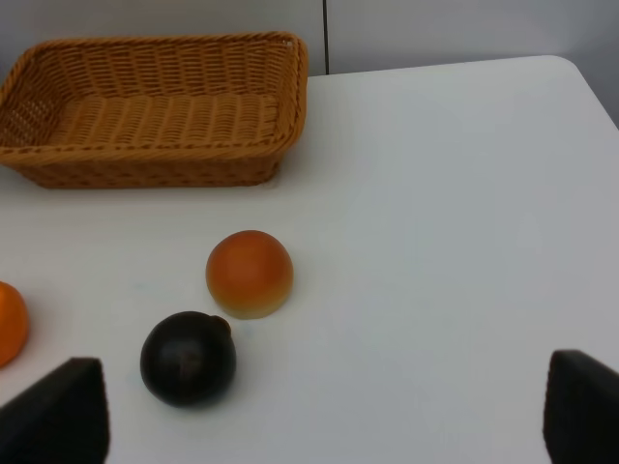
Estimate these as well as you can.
Question: am i right that pixel 505,391 is further from camera than the tan basket at 146,162
Return a boolean.
Answer: False

Question: am i right that pixel 378,190 is further from camera than pixel 389,421
Return a boolean.
Answer: True

Question: am i right that pixel 121,179 is further from camera than pixel 368,381
Return a boolean.
Answer: True

Question: Is pixel 14,346 at less than 10 inches from the camera? Return a boolean.
Answer: False

Question: Please give distance of pixel 475,299 from pixel 389,421. Answer in inches.
Answer: 4.8 inches

